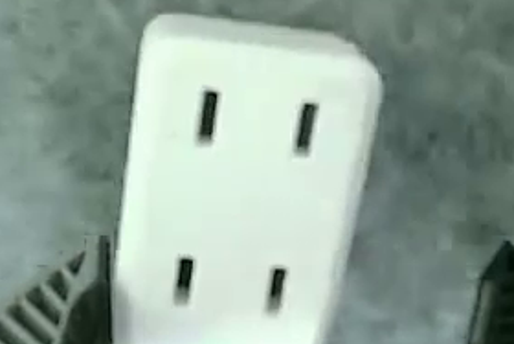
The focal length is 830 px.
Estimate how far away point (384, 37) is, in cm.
11.8
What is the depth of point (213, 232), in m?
0.107
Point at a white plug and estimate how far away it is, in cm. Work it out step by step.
Location: (252, 114)
Edge pixels: (122, 209), (350, 239)
Size in the image = sqrt((350 - 122)^2 + (239 - 209)^2) = 230 px
Physical size ≈ 3.0 cm
Distance = focal length * physical size / size in the image = 830 * 3.0 / 230 = 10.8 cm
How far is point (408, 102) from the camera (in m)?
0.120
